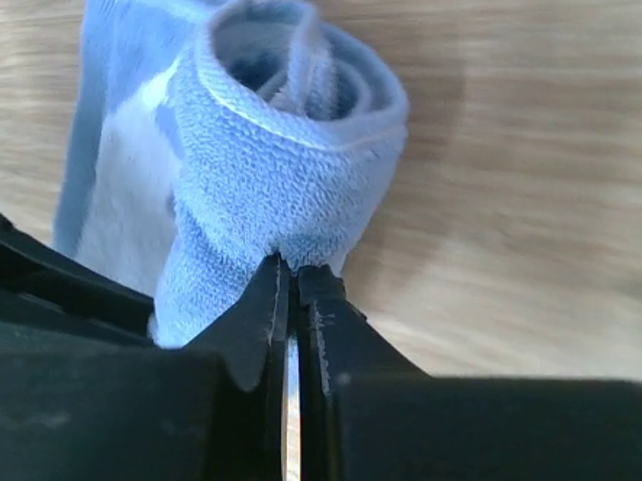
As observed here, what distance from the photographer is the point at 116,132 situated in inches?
8.60

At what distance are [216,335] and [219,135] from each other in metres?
0.054

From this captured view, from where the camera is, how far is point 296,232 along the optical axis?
0.130 meters

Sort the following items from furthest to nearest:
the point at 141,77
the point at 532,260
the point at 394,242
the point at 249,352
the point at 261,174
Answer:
1. the point at 141,77
2. the point at 394,242
3. the point at 532,260
4. the point at 261,174
5. the point at 249,352

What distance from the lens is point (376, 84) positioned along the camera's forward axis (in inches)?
5.54

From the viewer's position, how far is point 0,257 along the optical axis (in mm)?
173

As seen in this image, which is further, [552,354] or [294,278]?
[552,354]

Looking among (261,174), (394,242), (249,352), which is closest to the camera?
(249,352)

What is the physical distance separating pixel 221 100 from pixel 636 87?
92mm

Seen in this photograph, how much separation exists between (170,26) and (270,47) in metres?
0.054

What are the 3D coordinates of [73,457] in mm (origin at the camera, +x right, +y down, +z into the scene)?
(-14, 12, 32)

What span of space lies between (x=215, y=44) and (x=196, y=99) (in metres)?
0.019

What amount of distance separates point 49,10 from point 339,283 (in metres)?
0.191

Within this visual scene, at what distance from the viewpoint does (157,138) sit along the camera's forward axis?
206 millimetres

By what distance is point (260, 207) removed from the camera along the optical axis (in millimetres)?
130

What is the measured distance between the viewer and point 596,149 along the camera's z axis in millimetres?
132

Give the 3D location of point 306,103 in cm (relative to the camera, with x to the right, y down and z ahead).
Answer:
(-0.4, -3.3, 13.5)

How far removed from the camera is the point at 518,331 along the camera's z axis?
15.9 centimetres

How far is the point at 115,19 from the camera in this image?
0.657 ft

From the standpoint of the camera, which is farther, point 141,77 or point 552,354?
point 141,77

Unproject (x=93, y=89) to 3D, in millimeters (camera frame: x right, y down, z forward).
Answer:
(-91, -60, 219)

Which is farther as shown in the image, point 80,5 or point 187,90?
point 80,5

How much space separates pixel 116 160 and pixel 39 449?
20.8cm
